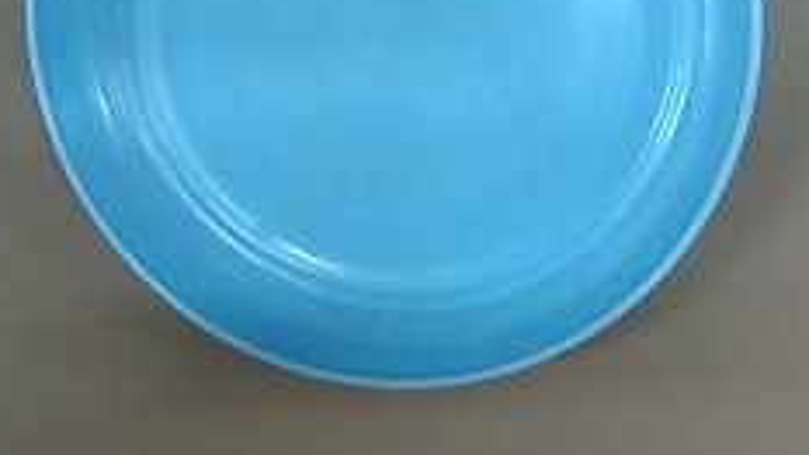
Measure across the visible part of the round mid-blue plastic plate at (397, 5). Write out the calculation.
Real size ~ 19.5 cm
Edge pixels: (29, 12), (758, 12)
Size in the image = 758 - 29 = 729 px
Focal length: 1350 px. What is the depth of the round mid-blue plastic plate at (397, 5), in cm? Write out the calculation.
Distance from the camera = focal length * real size / size in the image = 1350 * 19.5 / 729 = 36.1 cm
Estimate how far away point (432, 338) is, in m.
0.39
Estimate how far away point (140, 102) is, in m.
0.38
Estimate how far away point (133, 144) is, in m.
0.38
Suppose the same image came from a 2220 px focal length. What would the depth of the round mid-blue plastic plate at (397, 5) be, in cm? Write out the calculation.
Distance from the camera = focal length * real size / size in the image = 2220 * 19.5 / 729 = 59.4 cm
